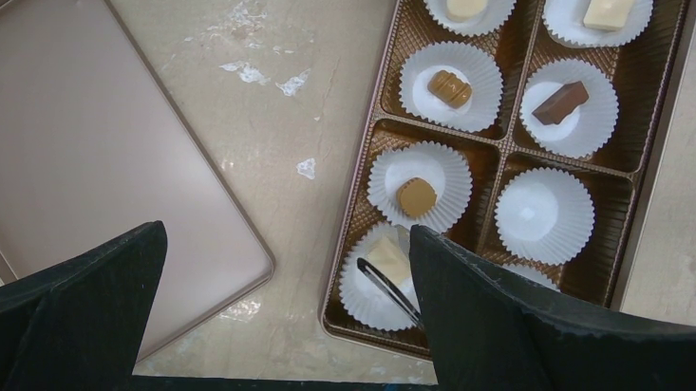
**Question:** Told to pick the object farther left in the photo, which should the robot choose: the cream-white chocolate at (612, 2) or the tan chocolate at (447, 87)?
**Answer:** The tan chocolate

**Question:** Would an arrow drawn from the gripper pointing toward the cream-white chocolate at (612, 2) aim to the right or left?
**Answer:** Right

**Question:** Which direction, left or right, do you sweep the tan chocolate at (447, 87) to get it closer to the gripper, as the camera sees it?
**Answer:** Left

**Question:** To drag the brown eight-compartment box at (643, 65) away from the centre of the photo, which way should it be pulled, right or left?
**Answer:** Right

